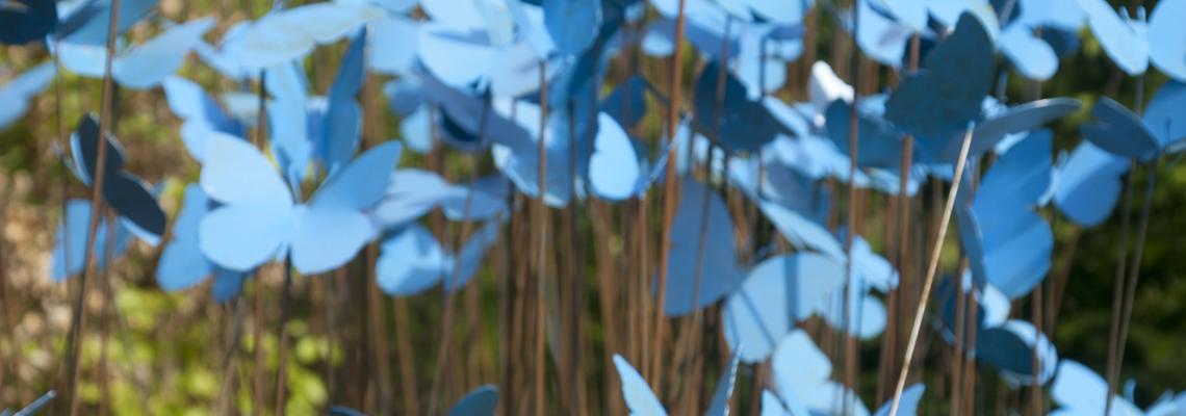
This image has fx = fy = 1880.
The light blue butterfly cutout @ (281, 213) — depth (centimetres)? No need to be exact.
~99 cm

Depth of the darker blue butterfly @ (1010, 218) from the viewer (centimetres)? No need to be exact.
~102 cm

